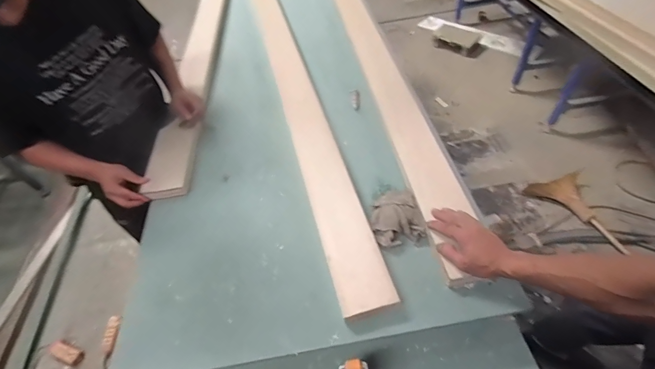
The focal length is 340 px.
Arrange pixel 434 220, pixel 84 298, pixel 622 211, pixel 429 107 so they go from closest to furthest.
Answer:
pixel 434 220 < pixel 84 298 < pixel 622 211 < pixel 429 107

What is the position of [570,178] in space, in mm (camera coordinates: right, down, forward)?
(1345, -34, 1883)

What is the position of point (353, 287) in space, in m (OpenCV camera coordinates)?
(0.049, 0.200, 0.658)

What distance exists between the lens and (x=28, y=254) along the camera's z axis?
6.626ft

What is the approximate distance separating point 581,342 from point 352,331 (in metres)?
1.10

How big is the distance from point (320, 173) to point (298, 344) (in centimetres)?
39.4

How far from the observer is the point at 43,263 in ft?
5.97

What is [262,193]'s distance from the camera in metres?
0.87

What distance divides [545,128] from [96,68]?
2314 mm

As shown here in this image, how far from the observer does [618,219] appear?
1704 mm

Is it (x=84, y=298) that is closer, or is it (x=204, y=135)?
(x=204, y=135)

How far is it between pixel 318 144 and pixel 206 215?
33.7 cm

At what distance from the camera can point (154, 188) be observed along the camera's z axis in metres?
0.88

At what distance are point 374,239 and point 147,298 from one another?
495 millimetres

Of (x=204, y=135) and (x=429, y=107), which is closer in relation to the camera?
(x=204, y=135)

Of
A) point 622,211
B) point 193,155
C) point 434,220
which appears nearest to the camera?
point 434,220

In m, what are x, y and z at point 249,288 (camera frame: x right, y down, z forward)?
(-0.164, 0.218, 0.712)

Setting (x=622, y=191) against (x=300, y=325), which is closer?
(x=300, y=325)

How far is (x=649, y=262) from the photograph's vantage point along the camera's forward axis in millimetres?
410

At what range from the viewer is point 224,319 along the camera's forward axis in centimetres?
67.5

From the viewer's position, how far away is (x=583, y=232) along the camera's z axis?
1624 millimetres

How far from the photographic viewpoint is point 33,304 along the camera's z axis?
1.68m

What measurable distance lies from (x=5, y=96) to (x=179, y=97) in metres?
0.39
